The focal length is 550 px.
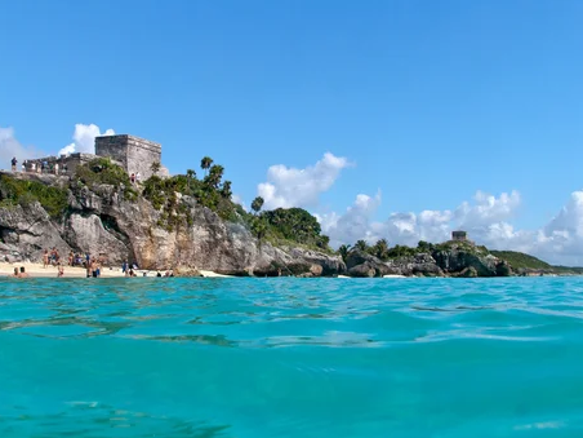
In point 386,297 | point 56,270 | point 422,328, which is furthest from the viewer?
point 56,270

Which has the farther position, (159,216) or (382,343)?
(159,216)

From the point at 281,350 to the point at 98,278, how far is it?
28.6m

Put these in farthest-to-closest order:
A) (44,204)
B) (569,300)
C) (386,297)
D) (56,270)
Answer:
(44,204) → (56,270) → (386,297) → (569,300)

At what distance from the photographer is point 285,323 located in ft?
28.8

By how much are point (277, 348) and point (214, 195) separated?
53397mm

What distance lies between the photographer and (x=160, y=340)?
6548mm

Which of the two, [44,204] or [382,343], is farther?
[44,204]

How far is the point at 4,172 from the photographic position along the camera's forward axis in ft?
153

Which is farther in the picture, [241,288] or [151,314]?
[241,288]

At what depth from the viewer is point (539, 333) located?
23.6 feet

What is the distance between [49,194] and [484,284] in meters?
36.1

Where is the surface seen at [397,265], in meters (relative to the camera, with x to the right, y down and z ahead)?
(14.78, 6.48, 77.98)

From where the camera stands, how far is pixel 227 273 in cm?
5463

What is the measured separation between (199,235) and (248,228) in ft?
26.8

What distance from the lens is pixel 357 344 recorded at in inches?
258

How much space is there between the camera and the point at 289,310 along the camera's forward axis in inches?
446

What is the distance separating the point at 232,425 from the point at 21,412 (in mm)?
1510

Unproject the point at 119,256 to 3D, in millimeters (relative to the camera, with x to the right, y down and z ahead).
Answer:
(-15030, 3270, 47342)

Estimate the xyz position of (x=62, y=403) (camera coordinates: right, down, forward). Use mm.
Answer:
(-1708, 1377, 4028)

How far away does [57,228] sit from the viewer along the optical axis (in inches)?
1779

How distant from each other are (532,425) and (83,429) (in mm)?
2919

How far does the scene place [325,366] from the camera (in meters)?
5.25
